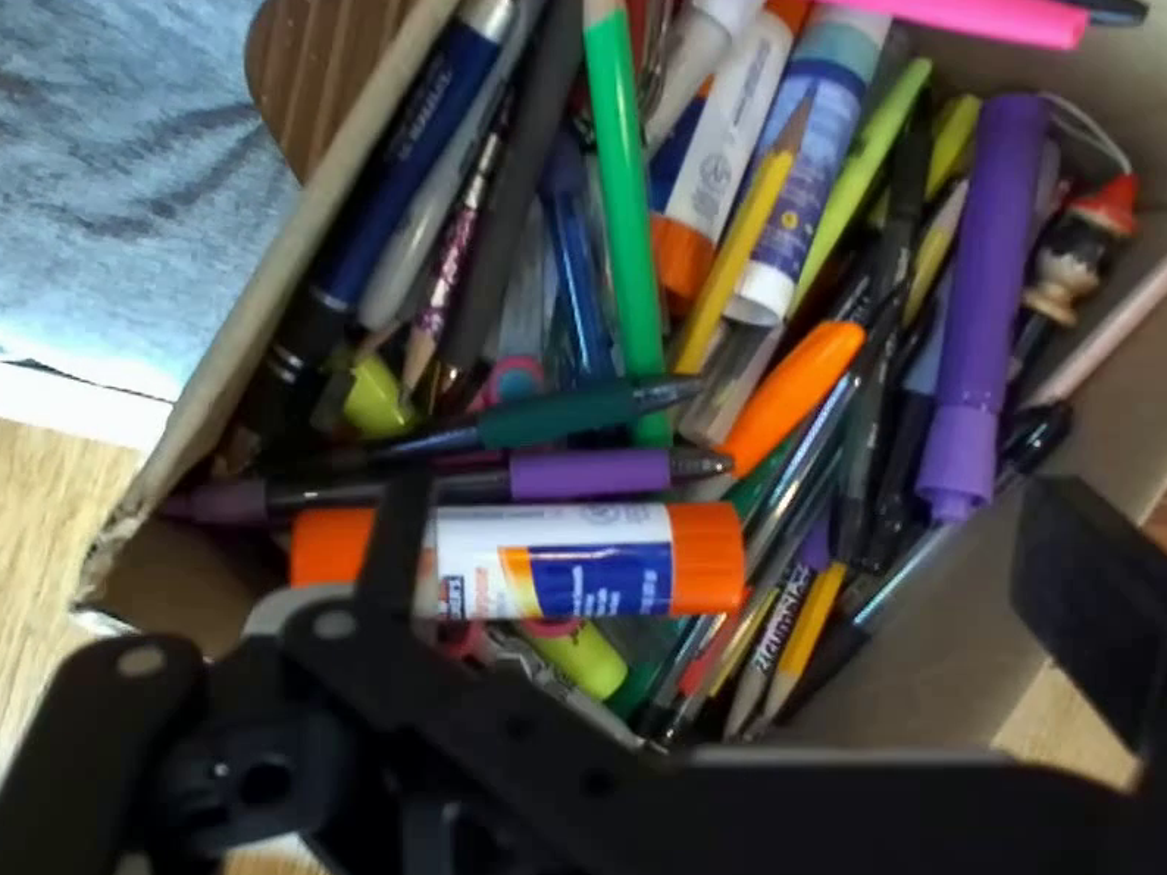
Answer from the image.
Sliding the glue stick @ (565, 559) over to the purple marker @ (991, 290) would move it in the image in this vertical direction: up.
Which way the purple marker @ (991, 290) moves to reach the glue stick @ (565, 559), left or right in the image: left.
